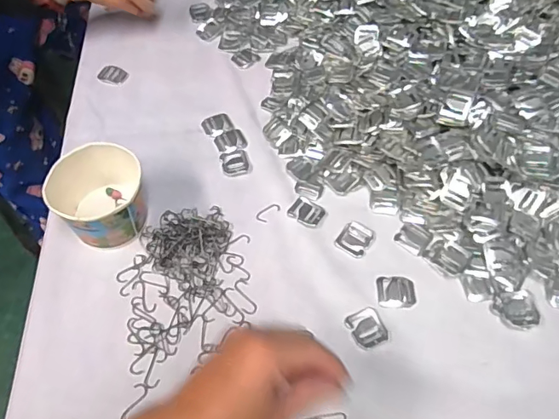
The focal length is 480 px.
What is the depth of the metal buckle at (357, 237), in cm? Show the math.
Endpoints: (341, 230), (369, 247)
Real span ~ 3.4 cm
Apparent span = sqrt((369 - 341)**2 + (247 - 230)**2) = 33 px
Depth = focal length * real span / apparent span = 480 * 3.4 / 33 = 49.5 cm
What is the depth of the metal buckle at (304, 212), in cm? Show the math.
Endpoints: (292, 204), (321, 221)
Real span ~ 3.7 cm
Apparent span = sqrt((321 - 292)**2 + (221 - 204)**2) = 34 px
Depth = focal length * real span / apparent span = 480 * 3.7 / 34 = 52.2 cm
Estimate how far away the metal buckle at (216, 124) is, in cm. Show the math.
Endpoints: (203, 130), (230, 119)
Real span ~ 3.7 cm
Apparent span = sqrt((230 - 203)**2 + (130 - 119)**2) = 29 px
Depth = focal length * real span / apparent span = 480 * 3.7 / 29 = 61.2 cm
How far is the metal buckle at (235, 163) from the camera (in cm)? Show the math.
Endpoints: (221, 167), (249, 160)
Real span ~ 3.4 cm
Apparent span = sqrt((249 - 221)**2 + (167 - 160)**2) = 29 px
Depth = focal length * real span / apparent span = 480 * 3.4 / 29 = 56.3 cm
